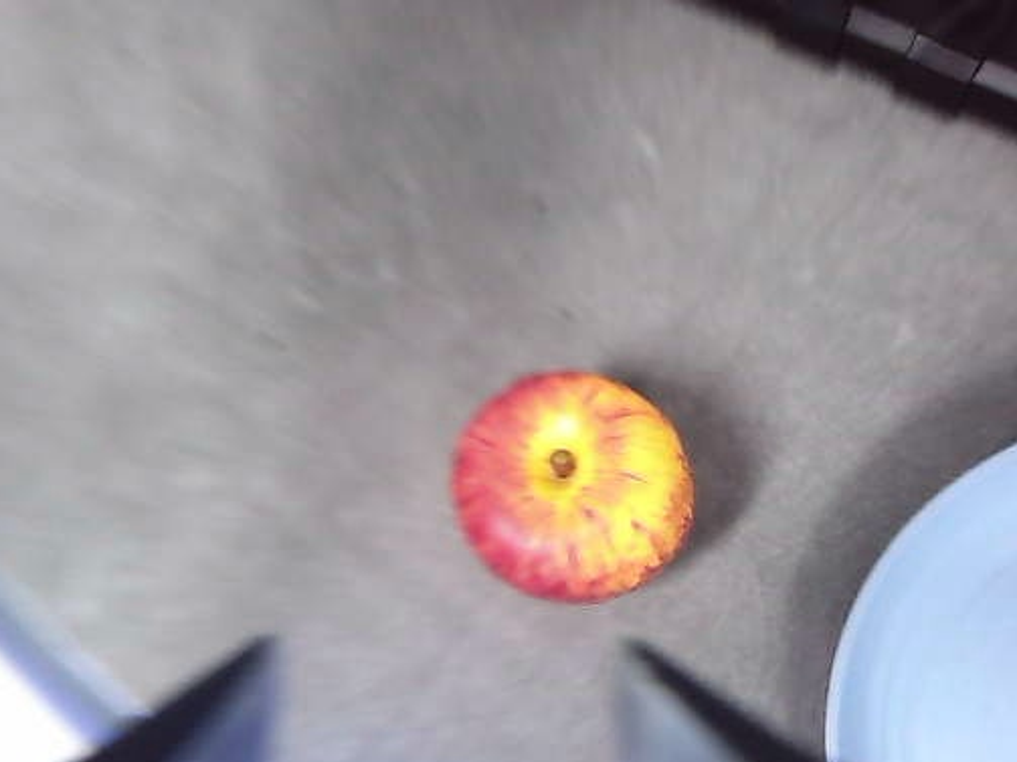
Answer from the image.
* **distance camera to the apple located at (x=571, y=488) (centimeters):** 26.2
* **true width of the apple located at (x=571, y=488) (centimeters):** 7.2
